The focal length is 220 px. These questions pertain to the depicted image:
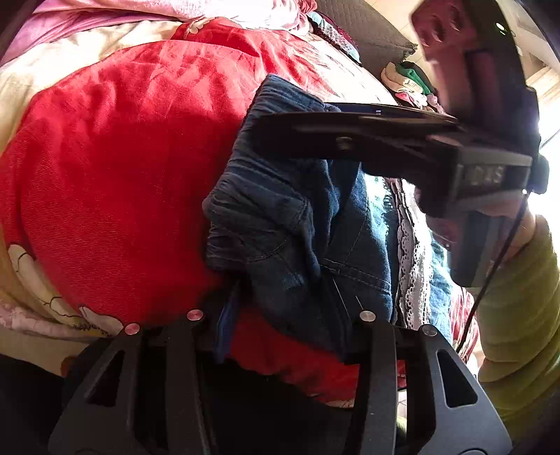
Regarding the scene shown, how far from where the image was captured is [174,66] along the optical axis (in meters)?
0.123

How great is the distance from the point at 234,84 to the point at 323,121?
12.7 cm

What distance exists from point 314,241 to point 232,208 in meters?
0.040

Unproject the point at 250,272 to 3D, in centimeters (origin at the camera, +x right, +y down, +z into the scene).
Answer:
(-1.2, 2.1, 9.2)

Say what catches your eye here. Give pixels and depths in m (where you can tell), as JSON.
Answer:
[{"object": "red blanket", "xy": [122, 174], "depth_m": 0.086}, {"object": "green sleeve", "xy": [517, 315]}]

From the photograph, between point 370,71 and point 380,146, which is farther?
point 370,71

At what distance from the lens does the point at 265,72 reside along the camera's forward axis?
20.4 centimetres

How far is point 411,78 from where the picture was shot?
1.252 meters

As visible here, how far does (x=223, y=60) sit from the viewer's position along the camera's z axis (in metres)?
0.159

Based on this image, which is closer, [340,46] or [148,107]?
[148,107]

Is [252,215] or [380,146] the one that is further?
[252,215]

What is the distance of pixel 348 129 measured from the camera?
6.5cm

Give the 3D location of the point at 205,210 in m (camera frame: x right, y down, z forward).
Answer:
(-0.030, -0.005, 0.085)

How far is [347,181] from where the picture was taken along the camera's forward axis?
0.365ft

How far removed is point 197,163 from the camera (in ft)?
0.360

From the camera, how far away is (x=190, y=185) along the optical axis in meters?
0.104

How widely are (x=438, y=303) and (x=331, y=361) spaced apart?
0.168 m

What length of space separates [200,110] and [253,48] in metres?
0.146
